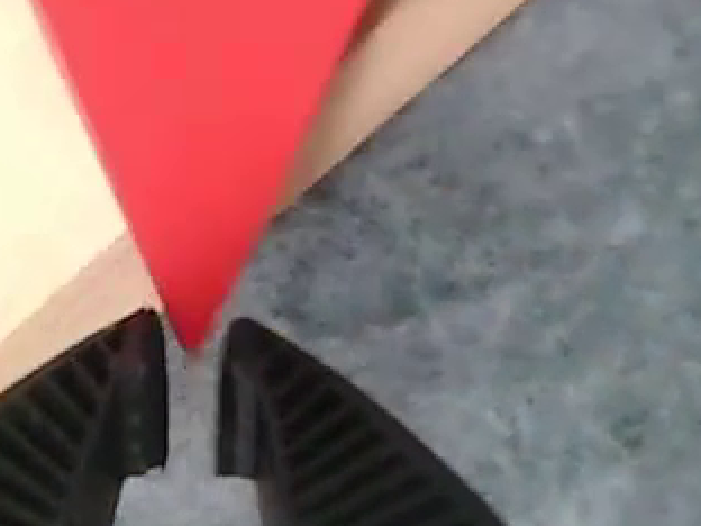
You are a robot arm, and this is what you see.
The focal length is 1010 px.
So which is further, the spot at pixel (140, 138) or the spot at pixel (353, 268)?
spot at pixel (353, 268)
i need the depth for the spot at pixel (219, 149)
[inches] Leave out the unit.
4.9
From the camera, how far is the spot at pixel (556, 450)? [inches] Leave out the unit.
6.4
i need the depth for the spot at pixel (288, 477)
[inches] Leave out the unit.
3.9
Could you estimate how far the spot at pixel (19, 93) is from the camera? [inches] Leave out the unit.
5.0
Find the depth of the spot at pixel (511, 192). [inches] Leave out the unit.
5.6
